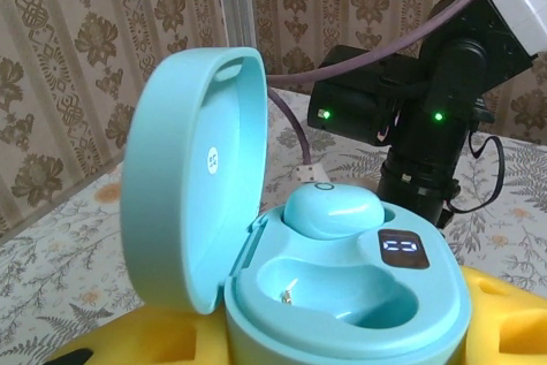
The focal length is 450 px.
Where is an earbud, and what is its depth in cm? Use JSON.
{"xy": [324, 211], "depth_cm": 8.6}
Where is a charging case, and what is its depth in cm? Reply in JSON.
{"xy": [372, 290], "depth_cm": 7.2}
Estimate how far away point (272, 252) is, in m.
0.077
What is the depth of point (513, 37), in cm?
28.5
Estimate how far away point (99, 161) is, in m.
0.649
